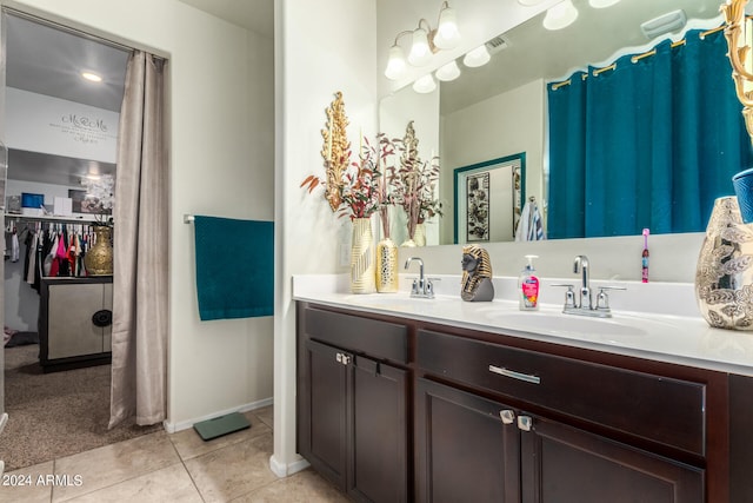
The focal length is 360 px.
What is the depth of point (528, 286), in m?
1.219
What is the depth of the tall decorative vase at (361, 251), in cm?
178.1
